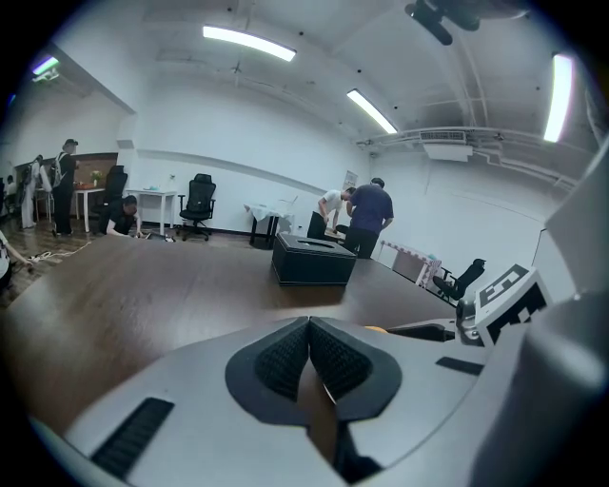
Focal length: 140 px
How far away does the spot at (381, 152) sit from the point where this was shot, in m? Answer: 3.84m or so.
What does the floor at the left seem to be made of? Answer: Wood or wood-look planks
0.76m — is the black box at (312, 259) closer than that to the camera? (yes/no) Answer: Yes
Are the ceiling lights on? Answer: Yes, they are on.
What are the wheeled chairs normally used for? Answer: They are normally used for sitting at a desk.
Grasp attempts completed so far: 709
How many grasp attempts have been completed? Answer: 709 grasp attempts have been completed so far.
